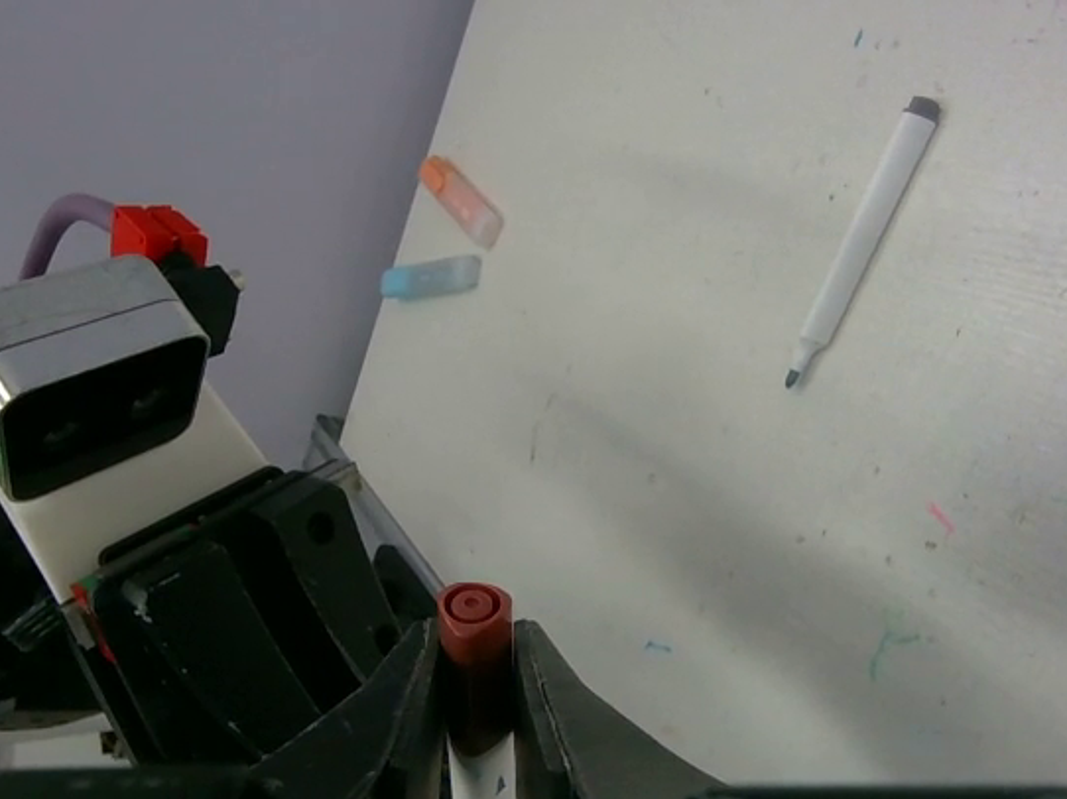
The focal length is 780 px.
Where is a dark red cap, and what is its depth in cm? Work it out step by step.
Location: (475, 611)
Opposite edges: (472, 582), (483, 749)
Span in pixels = √((483 − 472)² + (749 − 582)²) = 167 px
Actual span ≈ 2.9 cm
Depth = focal length × actual span ÷ span in pixels = 780 × 2.9 ÷ 167 = 13.5 cm
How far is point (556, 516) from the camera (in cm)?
43.2
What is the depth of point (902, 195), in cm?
28.4
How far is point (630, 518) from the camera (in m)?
0.38
